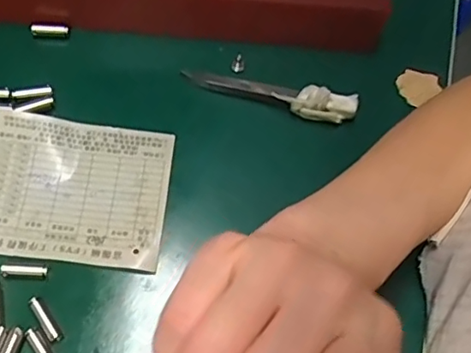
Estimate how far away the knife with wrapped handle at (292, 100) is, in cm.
34.3
